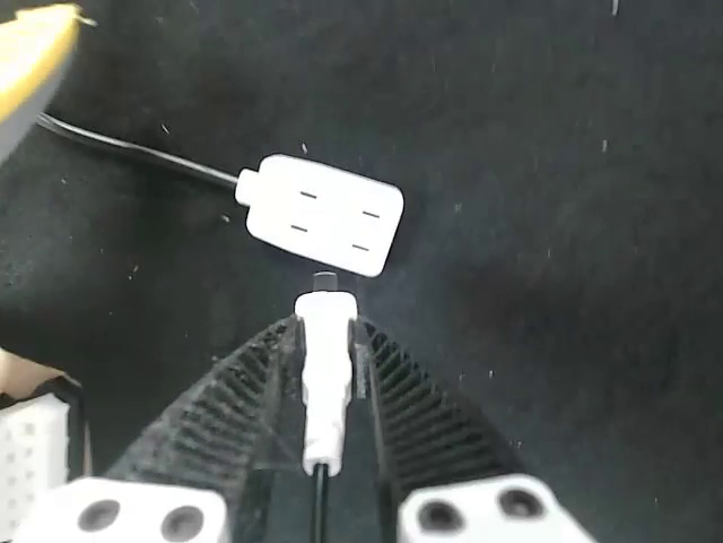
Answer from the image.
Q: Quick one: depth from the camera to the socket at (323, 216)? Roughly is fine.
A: 171 mm
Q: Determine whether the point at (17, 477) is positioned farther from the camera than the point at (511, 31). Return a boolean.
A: True
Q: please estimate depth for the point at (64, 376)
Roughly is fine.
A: 208 mm
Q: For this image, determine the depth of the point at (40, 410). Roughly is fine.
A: 207 mm
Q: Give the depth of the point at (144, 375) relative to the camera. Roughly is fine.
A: 206 mm
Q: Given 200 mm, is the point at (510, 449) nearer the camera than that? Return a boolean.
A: True
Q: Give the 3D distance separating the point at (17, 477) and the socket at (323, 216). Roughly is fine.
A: 173 mm
